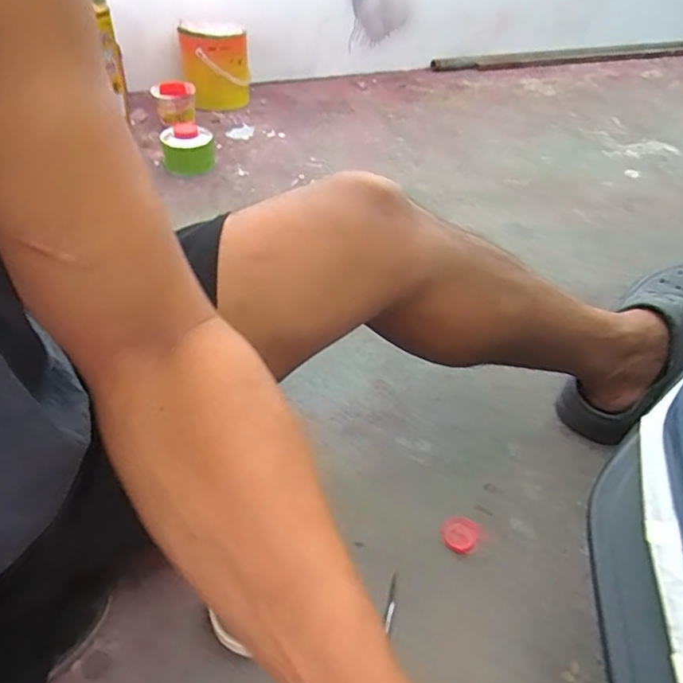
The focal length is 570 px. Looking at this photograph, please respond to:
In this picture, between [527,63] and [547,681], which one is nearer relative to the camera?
[547,681]

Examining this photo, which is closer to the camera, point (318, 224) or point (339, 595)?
point (339, 595)

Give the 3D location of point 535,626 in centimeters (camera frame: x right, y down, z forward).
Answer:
(17.1, 25.1, 50.7)

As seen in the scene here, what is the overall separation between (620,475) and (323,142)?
1.019m

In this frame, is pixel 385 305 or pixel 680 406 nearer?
pixel 680 406

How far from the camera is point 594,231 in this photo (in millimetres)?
997

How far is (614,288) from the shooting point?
87.2cm

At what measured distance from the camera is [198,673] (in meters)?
0.462

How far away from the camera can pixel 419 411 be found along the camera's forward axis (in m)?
0.674

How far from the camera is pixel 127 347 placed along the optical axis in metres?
0.281

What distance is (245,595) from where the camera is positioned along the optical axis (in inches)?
10.36

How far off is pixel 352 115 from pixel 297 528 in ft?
4.071

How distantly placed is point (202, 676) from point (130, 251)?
368 millimetres

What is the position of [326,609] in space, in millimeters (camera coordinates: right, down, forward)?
(-6, 116, 249)

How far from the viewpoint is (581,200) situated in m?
1.071

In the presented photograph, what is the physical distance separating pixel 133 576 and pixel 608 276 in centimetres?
77.3

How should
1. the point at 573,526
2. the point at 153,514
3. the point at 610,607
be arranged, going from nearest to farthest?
the point at 153,514, the point at 610,607, the point at 573,526

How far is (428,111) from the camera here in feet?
4.486

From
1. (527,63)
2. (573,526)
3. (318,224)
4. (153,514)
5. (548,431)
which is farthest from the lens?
(527,63)

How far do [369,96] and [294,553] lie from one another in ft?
4.539

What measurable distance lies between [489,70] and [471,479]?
1.394m

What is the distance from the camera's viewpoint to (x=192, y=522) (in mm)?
273

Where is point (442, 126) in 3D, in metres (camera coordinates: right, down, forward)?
(0.233, -0.498, 1.313)
